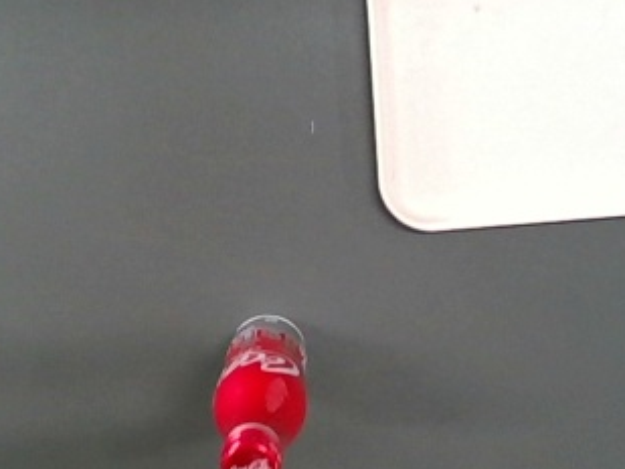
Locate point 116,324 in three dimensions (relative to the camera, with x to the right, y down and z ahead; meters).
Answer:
(-0.134, 0.062, 0.524)

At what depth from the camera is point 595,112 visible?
1.684 ft

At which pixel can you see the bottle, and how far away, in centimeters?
[261, 407], 39.0 centimeters

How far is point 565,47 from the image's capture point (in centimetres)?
50.8

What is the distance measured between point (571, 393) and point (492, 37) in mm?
244

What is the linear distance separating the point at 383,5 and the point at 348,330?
8.33 inches

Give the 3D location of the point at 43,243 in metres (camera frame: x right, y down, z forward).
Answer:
(-0.181, 0.006, 0.515)

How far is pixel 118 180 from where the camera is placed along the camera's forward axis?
0.51 m

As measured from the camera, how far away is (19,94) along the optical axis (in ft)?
1.65

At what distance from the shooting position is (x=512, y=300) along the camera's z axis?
0.53 metres

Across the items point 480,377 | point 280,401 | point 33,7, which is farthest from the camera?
point 480,377

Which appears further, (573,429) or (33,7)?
(573,429)

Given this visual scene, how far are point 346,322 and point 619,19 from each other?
25.8cm

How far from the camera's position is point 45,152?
0.51 metres

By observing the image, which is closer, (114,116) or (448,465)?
(114,116)

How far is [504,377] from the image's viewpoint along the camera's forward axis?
535 millimetres

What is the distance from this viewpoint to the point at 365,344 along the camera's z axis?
1.740 feet

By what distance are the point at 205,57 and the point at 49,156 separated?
4.76 inches
